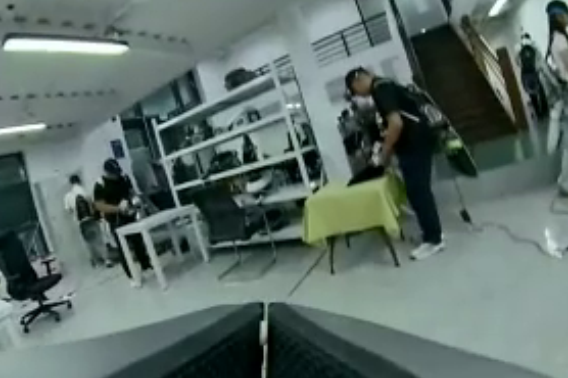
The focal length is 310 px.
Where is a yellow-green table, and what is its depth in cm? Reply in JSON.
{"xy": [358, 209], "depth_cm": 125.9}
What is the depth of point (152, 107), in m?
2.80
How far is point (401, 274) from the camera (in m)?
1.17
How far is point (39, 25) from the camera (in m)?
1.28
